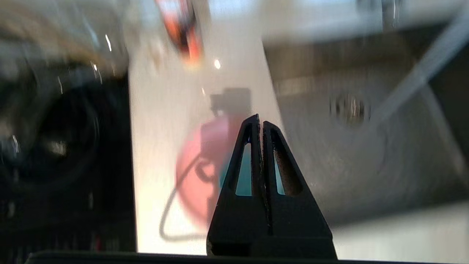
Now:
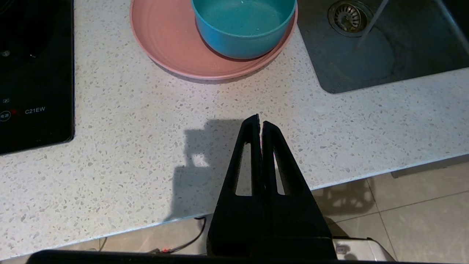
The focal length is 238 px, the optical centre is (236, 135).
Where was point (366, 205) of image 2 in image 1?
hidden
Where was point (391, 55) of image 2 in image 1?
[370, 215]
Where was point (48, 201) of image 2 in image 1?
out of view
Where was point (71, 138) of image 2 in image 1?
out of view
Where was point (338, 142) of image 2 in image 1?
out of view
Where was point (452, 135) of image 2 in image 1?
out of view
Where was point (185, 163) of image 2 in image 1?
out of view
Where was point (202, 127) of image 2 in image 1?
out of view
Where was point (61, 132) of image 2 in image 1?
out of view
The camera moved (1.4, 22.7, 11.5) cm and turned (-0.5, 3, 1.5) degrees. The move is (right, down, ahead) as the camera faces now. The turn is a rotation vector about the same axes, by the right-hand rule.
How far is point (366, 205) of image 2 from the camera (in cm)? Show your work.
Same point in image 1: hidden, so can't triangulate
Depth by eye: about 101.8 cm
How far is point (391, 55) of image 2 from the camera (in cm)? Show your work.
Same point in image 1: (370, 215)
Lens distortion: small
Corrected for the turn = (370, 215) rotated by (0.5, -3, -1.5) degrees = (356, 207)
Shift in y = 207 - 55 = 152 px
Pixels from centre = 207 - 135 = 72 px
Depth = (focal length * move down - pixels from centre * move ahead) / shift = (238 * 22.7 - 72 * 11.5) / 152 = (5402.6 - 828) / 152 = 4574.6 / 152 = 30.1 cm
